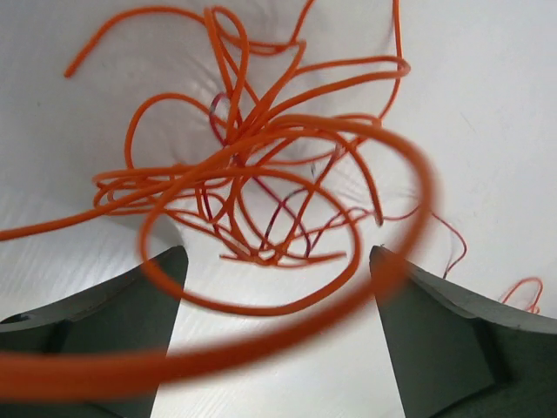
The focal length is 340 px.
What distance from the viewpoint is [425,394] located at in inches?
3.58

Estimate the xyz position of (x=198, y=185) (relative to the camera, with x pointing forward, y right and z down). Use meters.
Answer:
(0.140, -0.029, -0.013)

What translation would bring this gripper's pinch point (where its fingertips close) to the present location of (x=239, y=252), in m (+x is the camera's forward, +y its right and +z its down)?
(0.019, -0.013, 0.000)

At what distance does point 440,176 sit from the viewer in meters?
0.189

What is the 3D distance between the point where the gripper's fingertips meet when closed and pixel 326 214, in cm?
4.5

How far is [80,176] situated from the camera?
0.125 meters

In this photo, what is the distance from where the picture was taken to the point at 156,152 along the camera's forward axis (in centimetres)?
12.9

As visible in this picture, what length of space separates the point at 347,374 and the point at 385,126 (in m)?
0.208

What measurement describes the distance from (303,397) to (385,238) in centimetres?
15.4

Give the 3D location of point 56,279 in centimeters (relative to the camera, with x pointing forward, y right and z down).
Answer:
(14.4, -9.0, 2.6)

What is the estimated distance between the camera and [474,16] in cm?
14.3

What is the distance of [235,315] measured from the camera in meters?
0.193

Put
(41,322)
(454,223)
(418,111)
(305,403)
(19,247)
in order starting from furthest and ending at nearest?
1. (305,403)
2. (454,223)
3. (418,111)
4. (19,247)
5. (41,322)

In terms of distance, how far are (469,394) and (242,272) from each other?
12.2cm

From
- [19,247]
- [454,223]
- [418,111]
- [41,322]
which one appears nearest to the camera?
[41,322]

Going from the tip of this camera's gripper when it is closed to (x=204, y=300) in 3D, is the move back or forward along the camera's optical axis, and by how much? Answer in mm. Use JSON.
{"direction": "forward", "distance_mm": 27}

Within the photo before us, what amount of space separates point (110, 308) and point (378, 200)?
142 millimetres

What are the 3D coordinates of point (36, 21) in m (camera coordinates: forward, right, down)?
(0.098, -0.067, -0.057)

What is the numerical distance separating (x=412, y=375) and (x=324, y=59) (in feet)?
0.380

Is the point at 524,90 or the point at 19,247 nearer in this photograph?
the point at 19,247

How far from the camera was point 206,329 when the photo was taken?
0.192m

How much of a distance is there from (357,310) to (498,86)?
15.7 centimetres

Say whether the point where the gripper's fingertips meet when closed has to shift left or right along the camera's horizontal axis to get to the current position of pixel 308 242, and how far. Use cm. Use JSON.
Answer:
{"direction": "right", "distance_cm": 2.3}

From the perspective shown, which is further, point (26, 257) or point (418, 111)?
point (418, 111)

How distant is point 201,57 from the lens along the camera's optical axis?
11.7 cm

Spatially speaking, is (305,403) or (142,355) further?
(305,403)

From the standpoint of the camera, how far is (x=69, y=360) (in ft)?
0.227
